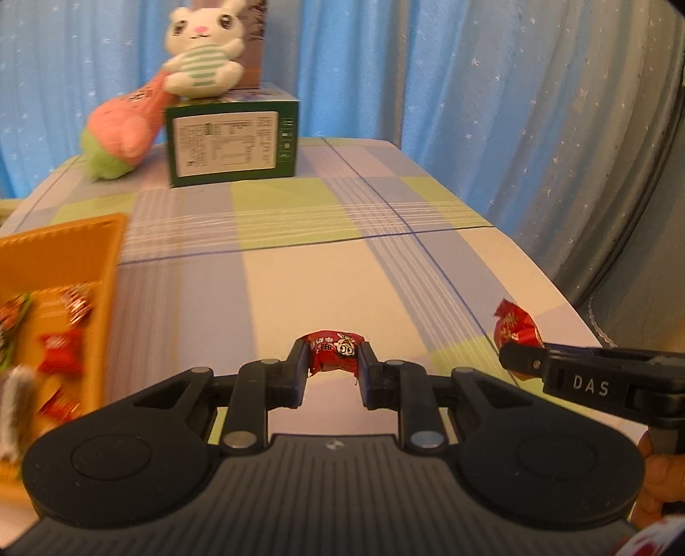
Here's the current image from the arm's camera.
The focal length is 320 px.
Measured from the camera, the farther of the spot at <546, 40> and the spot at <99, 371> is the spot at <546, 40>.
How much farther the spot at <305, 77> is than the spot at <316, 401> from the camera: 45.1 cm.
In camera coordinates, the spot at <266, 127> has a depth of 43.8 cm.
The estimated depth of the spot at <511, 219> from the camera is 98.9 cm.
The spot at <341, 25> appears at a camera distance of 62.5 cm.
In the real scene, the spot at <341, 25> and the spot at <266, 127> are separated by 45.3 cm, point to point.
